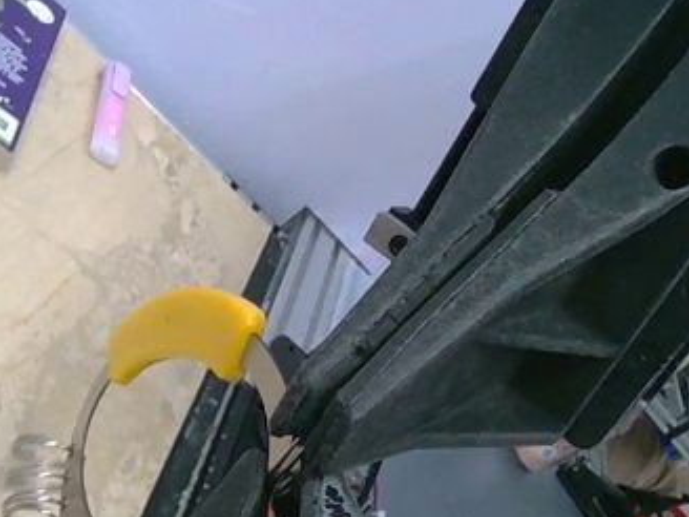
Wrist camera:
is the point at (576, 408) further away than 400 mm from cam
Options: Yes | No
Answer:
No
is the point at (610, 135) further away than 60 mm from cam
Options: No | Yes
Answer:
Yes
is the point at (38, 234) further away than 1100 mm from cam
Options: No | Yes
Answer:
No
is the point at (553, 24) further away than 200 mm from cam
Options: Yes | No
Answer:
No
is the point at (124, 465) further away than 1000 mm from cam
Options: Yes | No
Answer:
No
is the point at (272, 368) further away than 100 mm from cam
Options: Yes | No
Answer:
Yes
